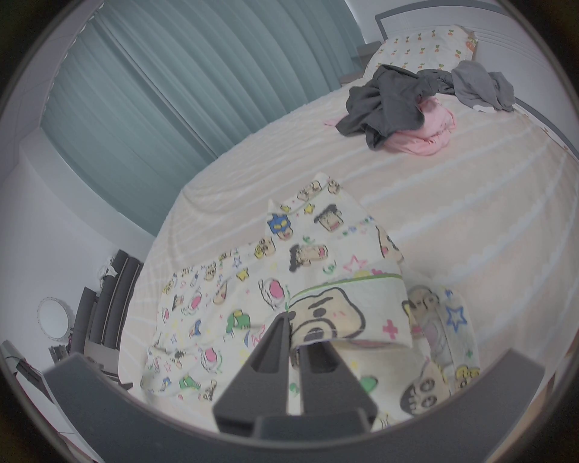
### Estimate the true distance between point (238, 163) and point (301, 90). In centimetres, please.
95.8

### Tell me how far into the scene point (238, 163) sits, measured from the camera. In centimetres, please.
68.3

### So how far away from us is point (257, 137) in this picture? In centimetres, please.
85.6

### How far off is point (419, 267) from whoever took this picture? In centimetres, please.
14.5

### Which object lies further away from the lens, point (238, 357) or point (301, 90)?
point (301, 90)

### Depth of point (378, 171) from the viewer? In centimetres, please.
25.3

